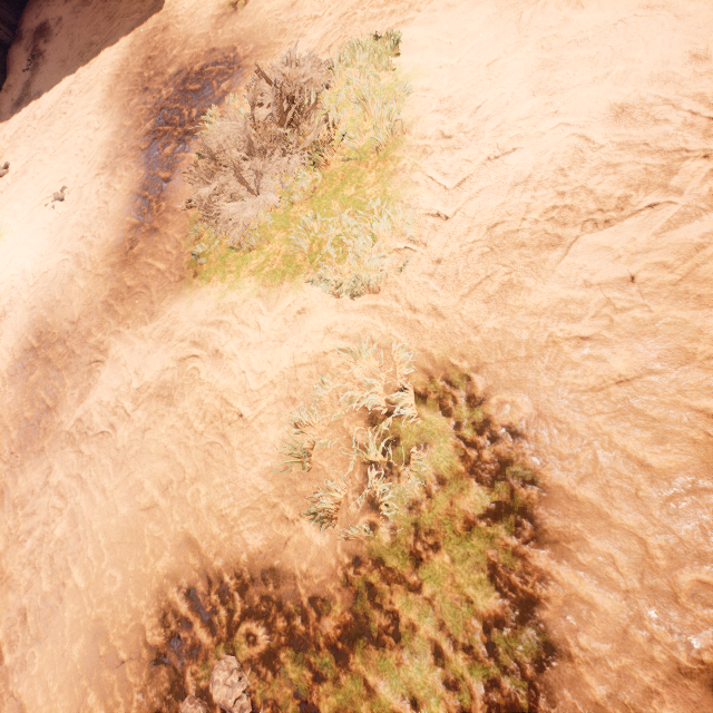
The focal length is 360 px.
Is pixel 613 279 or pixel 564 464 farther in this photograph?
pixel 613 279

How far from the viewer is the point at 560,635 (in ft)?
4.98

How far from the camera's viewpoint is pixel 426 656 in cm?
170

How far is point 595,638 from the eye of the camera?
1463mm

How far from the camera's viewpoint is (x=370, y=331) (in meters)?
2.37

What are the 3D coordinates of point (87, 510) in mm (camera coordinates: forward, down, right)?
(3086, 1336, -2329)

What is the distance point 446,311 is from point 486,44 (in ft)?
7.26

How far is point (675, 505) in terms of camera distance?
58.3 inches

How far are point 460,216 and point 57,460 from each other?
14.0 feet

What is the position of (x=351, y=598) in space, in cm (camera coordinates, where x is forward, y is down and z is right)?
(193, 131, -3)

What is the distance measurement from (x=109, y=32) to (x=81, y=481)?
28.7ft

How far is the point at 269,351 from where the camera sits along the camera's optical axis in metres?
2.71

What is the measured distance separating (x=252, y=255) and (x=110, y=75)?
20.1 feet

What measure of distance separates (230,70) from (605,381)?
5156mm

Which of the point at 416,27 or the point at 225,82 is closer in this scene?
the point at 416,27

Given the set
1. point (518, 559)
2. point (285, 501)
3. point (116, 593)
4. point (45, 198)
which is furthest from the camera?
point (45, 198)

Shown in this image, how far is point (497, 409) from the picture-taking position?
1896mm

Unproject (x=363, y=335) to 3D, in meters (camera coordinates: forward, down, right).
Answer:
(2.39, -0.14, 0.05)

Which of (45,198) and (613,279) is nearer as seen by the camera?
(613,279)

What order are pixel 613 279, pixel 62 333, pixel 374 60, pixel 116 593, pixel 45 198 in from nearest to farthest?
pixel 613 279 < pixel 116 593 < pixel 374 60 < pixel 62 333 < pixel 45 198

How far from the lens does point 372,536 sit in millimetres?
1962

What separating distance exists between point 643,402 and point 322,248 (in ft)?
7.23

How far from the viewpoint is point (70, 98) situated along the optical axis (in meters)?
6.75
